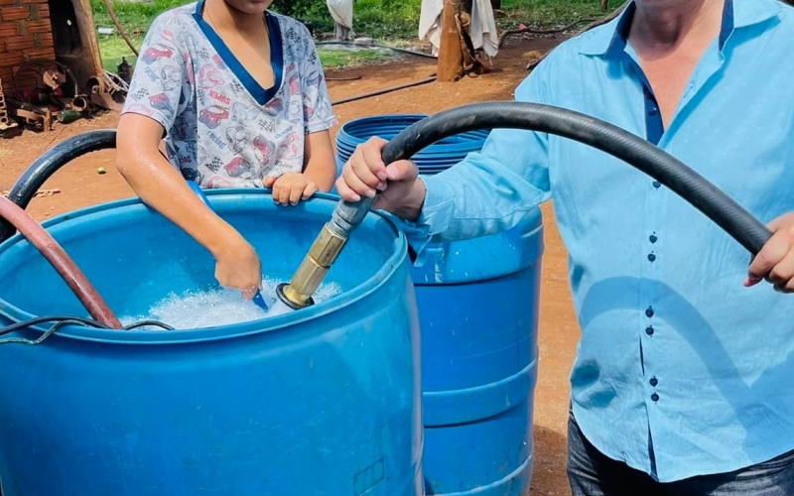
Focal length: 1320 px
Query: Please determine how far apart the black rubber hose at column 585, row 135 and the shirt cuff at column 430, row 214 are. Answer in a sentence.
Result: I'd say 1.2 ft.
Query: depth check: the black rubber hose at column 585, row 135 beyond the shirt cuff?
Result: Nope.
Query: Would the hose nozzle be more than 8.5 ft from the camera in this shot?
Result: Nope.
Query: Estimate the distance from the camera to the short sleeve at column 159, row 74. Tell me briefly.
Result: Maybe 7.1 ft.
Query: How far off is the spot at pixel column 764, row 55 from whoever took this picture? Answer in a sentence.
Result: Its depth is about 6.2 ft.
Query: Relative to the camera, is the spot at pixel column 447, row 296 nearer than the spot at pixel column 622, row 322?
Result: Nope.
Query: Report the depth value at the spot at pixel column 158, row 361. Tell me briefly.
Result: Close to 5.4 ft.
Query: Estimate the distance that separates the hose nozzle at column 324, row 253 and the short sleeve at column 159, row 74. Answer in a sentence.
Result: It comes to 1.7 ft.
